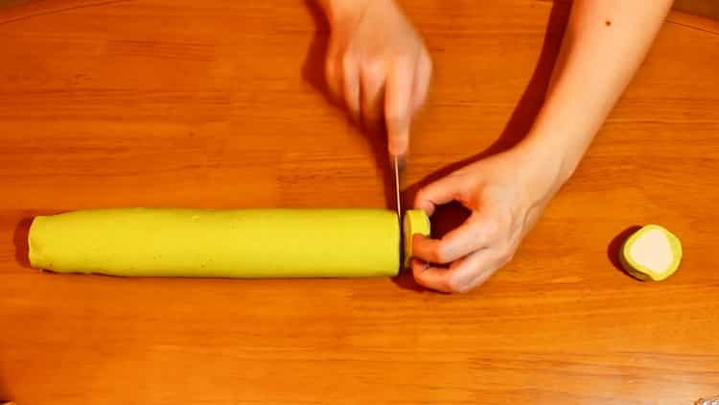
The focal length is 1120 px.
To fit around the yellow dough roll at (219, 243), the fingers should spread 62 mm.
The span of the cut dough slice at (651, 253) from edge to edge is 59 mm.
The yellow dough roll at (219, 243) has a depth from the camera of 1087 mm.
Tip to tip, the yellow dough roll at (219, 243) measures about 357 mm.
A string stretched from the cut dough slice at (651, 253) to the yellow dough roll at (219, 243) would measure 419 mm.
